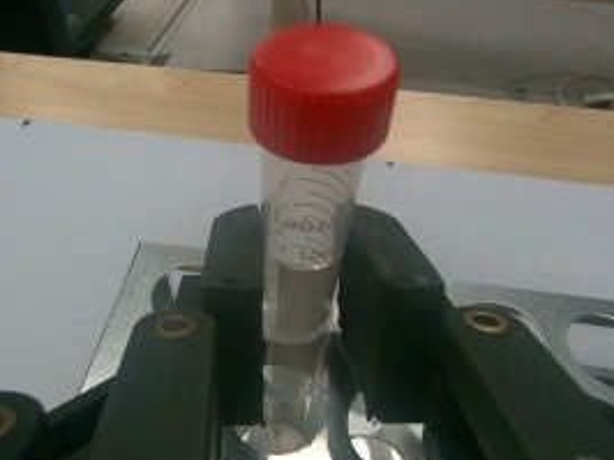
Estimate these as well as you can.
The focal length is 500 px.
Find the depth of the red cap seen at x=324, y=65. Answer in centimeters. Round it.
6 centimeters
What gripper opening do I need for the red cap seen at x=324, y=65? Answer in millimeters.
17 millimeters
